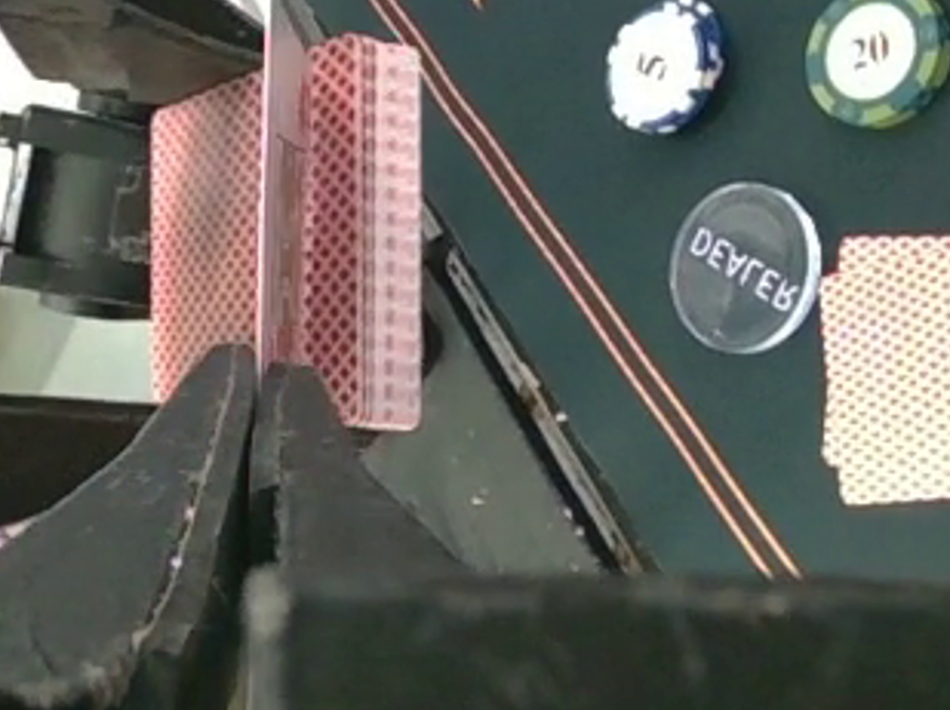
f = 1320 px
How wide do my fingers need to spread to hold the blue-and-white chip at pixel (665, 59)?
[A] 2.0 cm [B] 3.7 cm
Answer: B
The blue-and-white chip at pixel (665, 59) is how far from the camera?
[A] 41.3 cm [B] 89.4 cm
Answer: A
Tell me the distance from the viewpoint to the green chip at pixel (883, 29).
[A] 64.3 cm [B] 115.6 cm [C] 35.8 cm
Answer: C
